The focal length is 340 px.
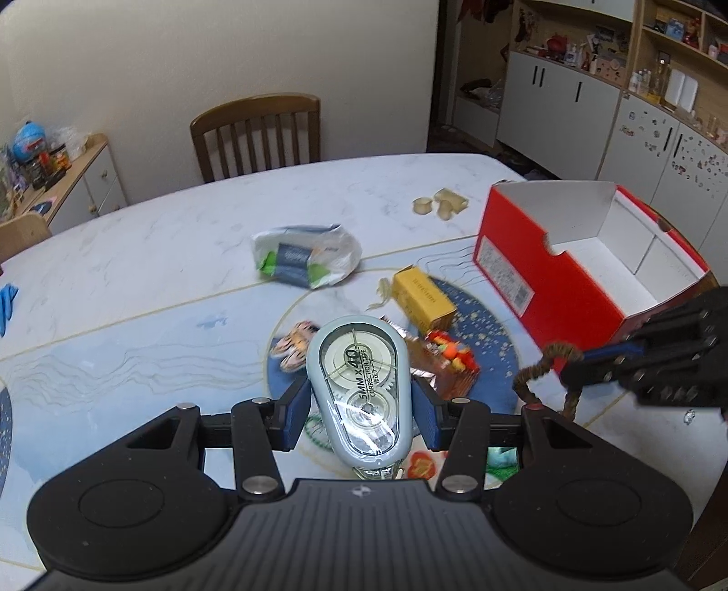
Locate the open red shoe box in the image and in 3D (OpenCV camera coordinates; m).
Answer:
(569, 282), at (0.189, -0.018, 0.266)

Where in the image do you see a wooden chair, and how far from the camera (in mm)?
(257, 132), 1081 mm

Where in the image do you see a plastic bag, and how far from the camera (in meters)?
(307, 262), 0.361 meters

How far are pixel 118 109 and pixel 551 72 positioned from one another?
2477 mm

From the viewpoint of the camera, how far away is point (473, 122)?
103.46 inches

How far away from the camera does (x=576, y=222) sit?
1.438 feet

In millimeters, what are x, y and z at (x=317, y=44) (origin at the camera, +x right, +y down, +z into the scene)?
(-152, -917, 948)

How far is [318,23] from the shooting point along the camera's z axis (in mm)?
886

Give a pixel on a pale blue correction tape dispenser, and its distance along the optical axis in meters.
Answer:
(362,391), 0.148 meters

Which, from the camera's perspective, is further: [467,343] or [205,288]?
[205,288]

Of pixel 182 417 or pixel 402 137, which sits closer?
pixel 182 417

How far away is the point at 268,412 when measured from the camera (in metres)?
0.11

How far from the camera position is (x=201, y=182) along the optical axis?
114.9 centimetres

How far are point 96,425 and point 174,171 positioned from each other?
44.05 inches

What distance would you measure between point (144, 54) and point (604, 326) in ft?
4.38

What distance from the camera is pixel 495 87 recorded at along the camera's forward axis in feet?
7.62

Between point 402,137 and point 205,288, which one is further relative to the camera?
point 402,137

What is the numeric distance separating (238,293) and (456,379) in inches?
10.02

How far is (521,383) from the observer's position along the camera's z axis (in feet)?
0.82

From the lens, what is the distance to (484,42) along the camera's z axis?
7.131 feet

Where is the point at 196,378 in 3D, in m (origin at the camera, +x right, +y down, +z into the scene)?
(-0.158, 0.074, 0.296)
